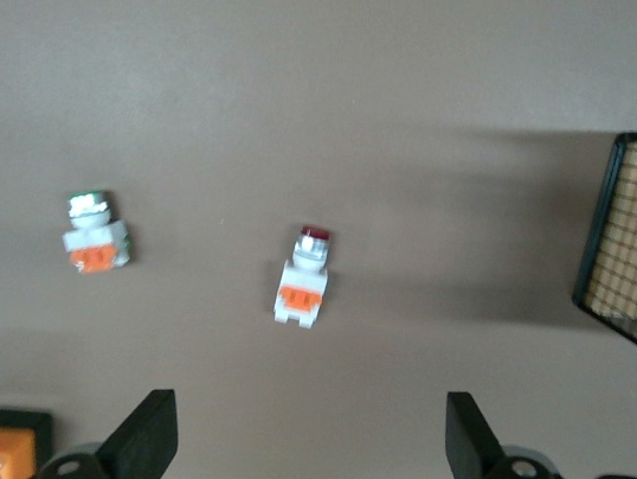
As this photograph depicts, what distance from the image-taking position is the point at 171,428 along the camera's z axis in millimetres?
149

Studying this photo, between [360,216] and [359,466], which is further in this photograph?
[359,466]

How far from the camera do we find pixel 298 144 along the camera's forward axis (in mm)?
382

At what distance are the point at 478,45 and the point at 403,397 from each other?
0.320 metres

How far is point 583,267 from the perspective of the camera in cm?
40.4

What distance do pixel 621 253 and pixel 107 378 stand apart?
1.529ft

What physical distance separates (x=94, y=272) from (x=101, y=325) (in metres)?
0.050

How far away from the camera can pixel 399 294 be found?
0.412 metres

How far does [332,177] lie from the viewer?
388 millimetres

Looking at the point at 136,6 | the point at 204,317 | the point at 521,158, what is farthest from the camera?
the point at 204,317

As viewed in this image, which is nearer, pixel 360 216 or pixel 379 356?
pixel 360 216

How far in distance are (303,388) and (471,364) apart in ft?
0.528

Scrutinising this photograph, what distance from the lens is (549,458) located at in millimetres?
451

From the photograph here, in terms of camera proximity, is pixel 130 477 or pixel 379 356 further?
pixel 379 356

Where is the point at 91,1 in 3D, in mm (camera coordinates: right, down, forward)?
(-173, -182, 359)

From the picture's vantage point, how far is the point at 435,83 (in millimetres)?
371

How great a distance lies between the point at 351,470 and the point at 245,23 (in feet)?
1.375

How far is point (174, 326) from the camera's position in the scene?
41.9 centimetres

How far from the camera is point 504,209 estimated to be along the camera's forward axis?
15.52 inches

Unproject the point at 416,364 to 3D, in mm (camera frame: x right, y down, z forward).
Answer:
(92, 118, 427)

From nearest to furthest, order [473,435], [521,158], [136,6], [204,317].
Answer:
[473,435] < [136,6] < [521,158] < [204,317]

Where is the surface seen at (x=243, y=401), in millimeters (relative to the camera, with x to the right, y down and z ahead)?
(-71, 153, 436)

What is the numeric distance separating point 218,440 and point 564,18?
1.583ft
